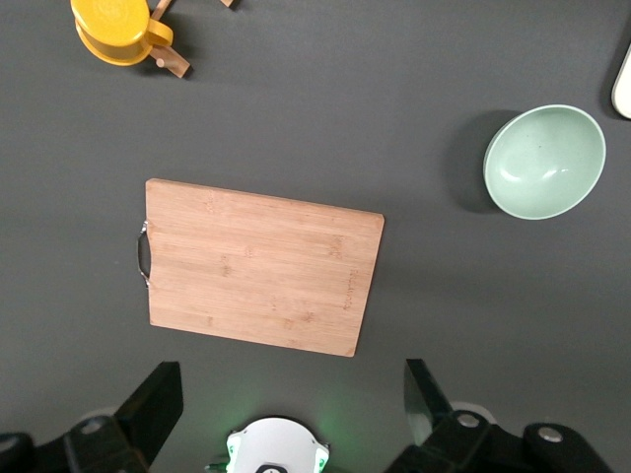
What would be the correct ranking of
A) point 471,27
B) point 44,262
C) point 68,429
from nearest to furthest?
point 471,27 < point 44,262 < point 68,429

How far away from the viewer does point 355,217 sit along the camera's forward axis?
52.2cm

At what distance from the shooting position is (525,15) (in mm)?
434

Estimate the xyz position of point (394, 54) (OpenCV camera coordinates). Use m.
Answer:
(0.092, -0.223, 0.456)

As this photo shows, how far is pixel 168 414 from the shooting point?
13.7 centimetres

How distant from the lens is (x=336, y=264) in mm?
547

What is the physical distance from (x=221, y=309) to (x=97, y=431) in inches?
19.60

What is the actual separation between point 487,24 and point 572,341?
477mm

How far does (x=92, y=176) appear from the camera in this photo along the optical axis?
1.747 feet

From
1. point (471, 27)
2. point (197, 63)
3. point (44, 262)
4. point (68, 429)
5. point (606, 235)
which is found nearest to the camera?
point (471, 27)

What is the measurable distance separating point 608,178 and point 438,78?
26.4 centimetres

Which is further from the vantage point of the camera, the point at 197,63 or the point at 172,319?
the point at 172,319

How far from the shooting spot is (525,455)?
96 mm

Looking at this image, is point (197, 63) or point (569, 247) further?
point (569, 247)

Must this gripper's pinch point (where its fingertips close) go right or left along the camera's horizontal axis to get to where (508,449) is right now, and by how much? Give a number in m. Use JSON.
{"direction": "right", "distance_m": 0.060}

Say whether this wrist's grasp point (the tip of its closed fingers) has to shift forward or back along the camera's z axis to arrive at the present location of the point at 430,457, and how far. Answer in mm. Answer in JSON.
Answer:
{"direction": "back", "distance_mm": 80}

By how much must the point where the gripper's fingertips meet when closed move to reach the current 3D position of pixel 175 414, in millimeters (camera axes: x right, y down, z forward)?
(-44, 4, -19)

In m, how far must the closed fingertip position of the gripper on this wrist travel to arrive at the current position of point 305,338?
0.446

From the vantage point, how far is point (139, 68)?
477 mm

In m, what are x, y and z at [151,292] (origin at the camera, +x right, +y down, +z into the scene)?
(-0.257, 0.079, 0.586)

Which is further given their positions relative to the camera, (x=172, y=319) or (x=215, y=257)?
(x=172, y=319)

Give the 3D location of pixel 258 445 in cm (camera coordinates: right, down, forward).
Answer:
(-10.1, 34.9, 64.5)

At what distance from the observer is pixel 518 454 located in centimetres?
9.8

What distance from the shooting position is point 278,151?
507mm

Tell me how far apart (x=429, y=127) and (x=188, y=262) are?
38.4 cm

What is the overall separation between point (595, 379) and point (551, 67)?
49.0 centimetres

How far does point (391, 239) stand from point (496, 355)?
0.264 meters
